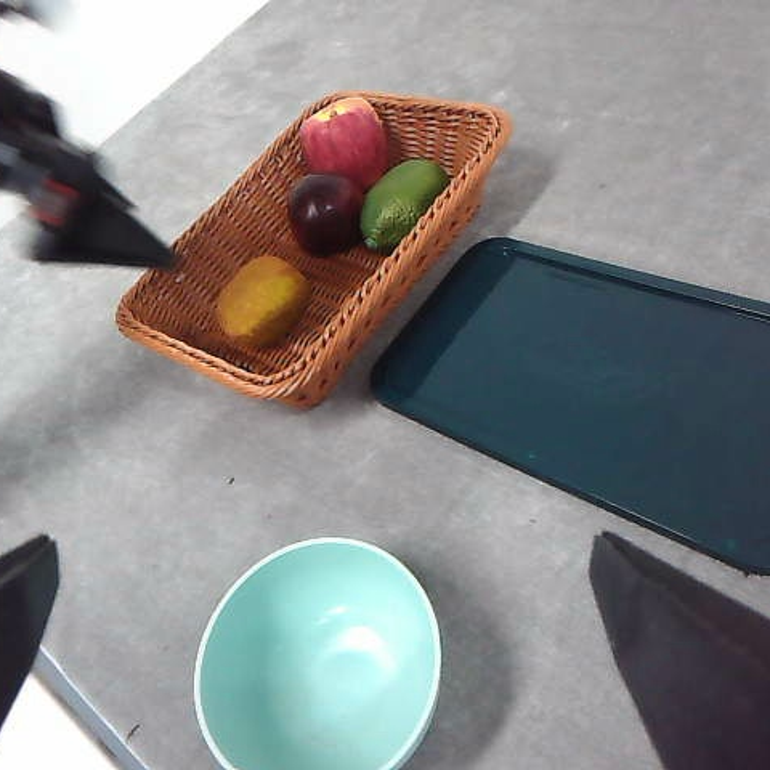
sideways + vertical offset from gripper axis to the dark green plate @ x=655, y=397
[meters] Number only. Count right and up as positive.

+0.190, -0.086

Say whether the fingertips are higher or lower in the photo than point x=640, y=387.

lower

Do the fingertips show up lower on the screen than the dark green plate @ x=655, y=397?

yes

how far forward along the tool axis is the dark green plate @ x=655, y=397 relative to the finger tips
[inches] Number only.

11.1

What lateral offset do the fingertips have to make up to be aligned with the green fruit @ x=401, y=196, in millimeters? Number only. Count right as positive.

+55

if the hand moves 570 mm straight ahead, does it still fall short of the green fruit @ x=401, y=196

no

